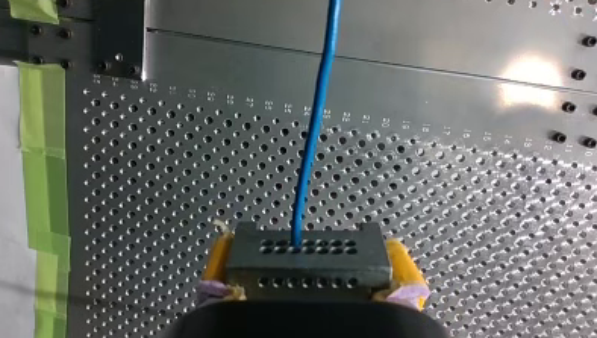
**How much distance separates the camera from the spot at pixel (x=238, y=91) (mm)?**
464 mm or so.

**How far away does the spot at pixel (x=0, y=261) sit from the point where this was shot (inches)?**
Roughly 21.8 in from the viewpoint.

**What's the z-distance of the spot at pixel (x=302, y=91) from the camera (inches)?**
The camera is 18.0 in from the spot at pixel (x=302, y=91).

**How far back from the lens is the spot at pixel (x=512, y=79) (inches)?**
About 17.1 in.

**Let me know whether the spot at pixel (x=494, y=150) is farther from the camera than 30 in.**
No.

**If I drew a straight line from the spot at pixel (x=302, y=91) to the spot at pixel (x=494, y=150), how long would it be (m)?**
I'd say 0.201 m.

